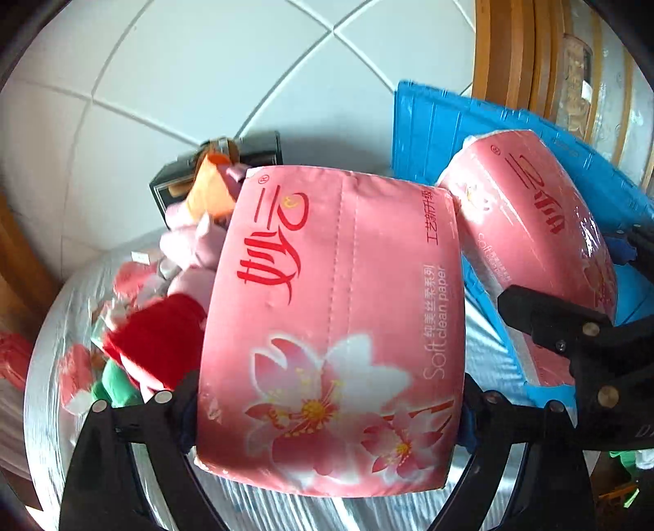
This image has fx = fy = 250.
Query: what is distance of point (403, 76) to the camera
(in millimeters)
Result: It's 516 millimeters away.
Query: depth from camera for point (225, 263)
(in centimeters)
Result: 8.7 centimeters.
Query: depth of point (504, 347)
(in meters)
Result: The depth is 0.329 meters.
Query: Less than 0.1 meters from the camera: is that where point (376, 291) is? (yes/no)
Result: yes
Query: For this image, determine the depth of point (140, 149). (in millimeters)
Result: Close to 458 millimeters.
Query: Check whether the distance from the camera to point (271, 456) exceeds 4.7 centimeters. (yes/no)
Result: yes
